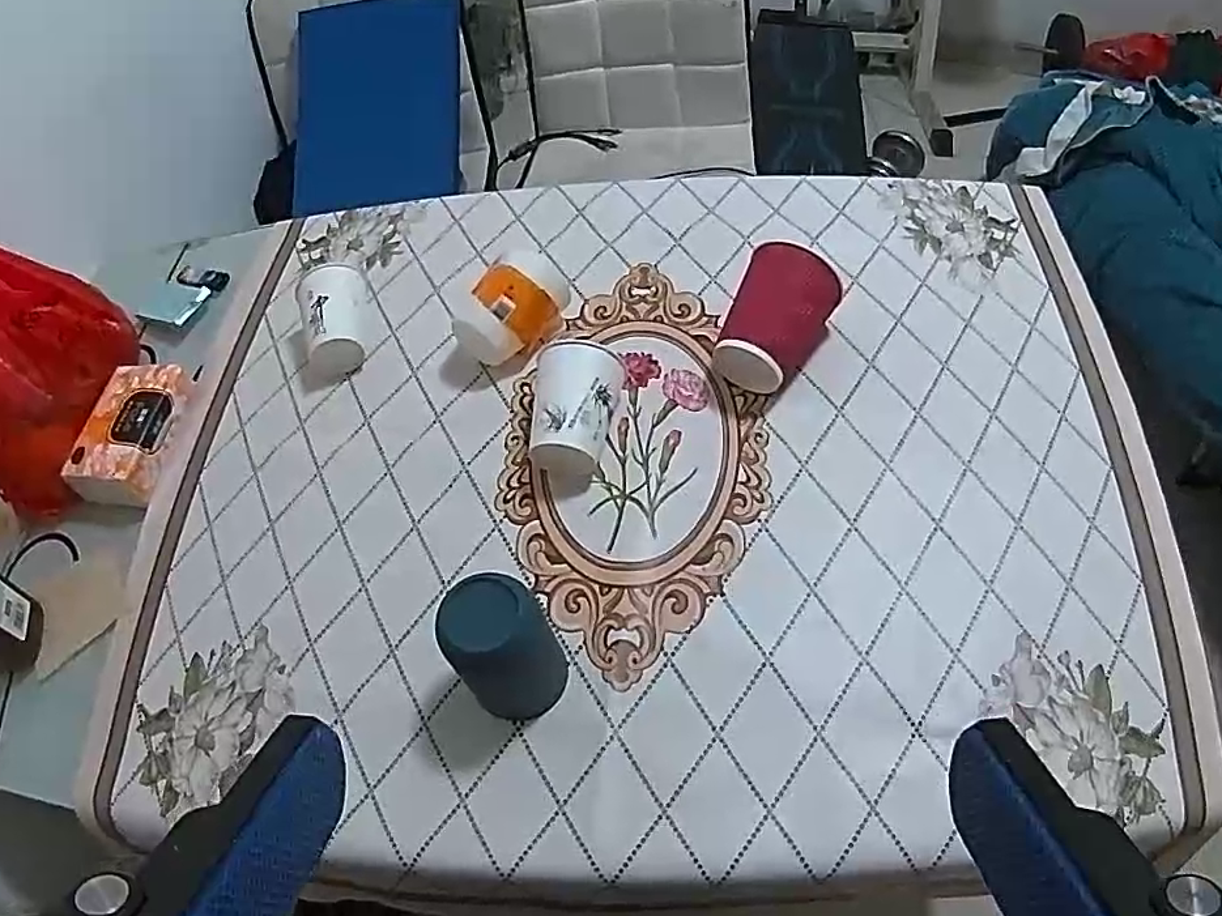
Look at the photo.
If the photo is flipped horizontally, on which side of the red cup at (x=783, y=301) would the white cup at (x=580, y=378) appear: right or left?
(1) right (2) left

1

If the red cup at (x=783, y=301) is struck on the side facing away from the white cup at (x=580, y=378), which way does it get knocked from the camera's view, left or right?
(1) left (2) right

1

